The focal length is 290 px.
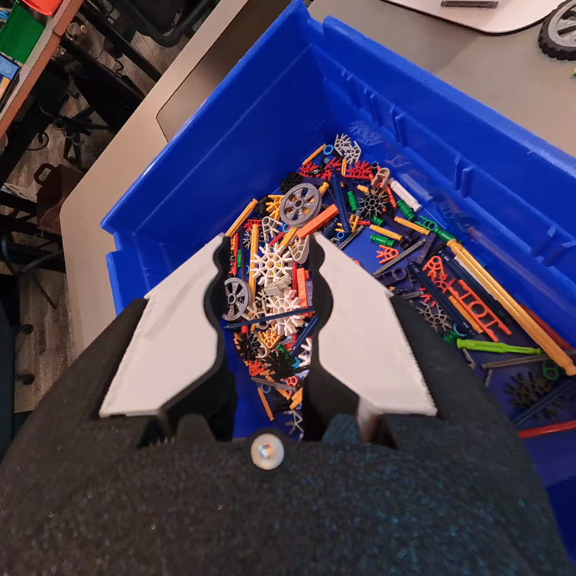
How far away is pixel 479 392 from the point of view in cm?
7.0

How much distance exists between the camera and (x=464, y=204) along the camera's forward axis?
0.150 m

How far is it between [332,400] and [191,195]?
0.214 metres

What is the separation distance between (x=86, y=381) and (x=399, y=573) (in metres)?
0.069

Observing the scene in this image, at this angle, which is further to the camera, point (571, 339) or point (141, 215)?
point (141, 215)

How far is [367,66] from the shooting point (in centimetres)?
14.3

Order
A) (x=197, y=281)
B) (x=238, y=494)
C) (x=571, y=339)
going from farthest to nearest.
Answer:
(x=571, y=339), (x=197, y=281), (x=238, y=494)

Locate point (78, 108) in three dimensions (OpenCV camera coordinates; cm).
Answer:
(-185.7, -159.6, 233.6)

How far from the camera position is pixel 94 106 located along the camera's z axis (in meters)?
1.615

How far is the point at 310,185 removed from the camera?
234 millimetres

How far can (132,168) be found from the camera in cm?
41.3

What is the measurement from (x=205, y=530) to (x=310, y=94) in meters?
0.250

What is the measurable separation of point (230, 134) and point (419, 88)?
137 millimetres

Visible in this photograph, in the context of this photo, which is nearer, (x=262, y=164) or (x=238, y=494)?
(x=238, y=494)

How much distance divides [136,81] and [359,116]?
2.579m

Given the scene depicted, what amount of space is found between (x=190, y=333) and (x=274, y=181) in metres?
0.212

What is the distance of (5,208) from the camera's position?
251.6 centimetres

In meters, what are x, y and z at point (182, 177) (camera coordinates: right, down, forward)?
(-0.085, -0.089, 0.218)

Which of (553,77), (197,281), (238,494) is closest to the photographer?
(238,494)

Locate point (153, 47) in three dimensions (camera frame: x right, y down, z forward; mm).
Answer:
(-1036, -1842, 2014)

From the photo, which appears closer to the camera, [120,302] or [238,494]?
[238,494]

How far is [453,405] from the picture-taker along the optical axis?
0.067 m

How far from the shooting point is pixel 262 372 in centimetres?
23.6
